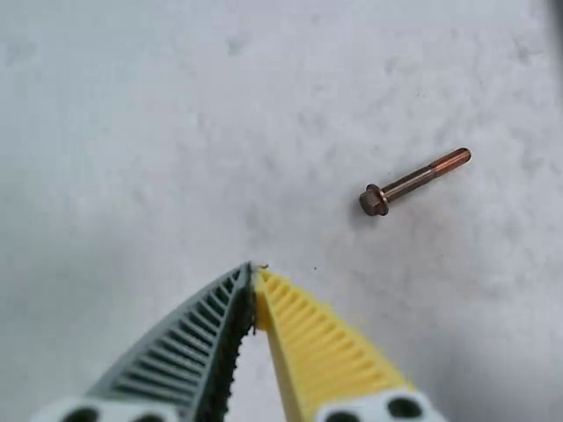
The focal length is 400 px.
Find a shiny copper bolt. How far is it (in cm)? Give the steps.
Pixel: (376, 200)
Edges: (361, 206), (457, 167)
Apparent span = sqrt((457 - 361)^2 + (206 - 167)^2) = 104 px
Real span: about 6.1 cm
Distance from the camera = focal length * real span / apparent span = 400 * 6.1 / 104 = 23.5 cm
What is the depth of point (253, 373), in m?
0.217
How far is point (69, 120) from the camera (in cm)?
23.8
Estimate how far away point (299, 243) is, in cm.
22.8
